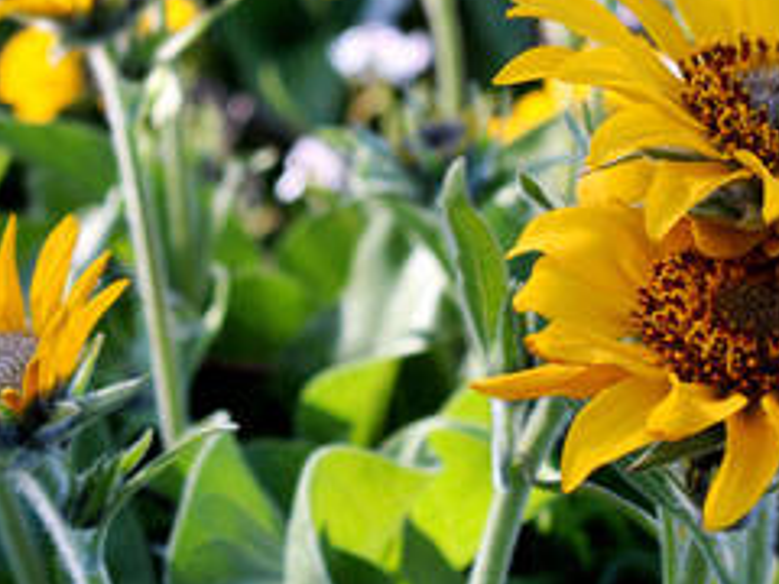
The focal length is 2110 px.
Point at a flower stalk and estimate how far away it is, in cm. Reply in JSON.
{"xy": [144, 248], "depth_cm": 35.9}
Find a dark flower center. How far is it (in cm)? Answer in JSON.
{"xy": [754, 319], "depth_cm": 27.6}
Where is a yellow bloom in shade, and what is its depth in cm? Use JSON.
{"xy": [774, 355], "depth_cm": 27.3}
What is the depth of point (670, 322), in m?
0.277
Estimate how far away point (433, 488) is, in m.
0.363
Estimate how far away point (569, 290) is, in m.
0.271
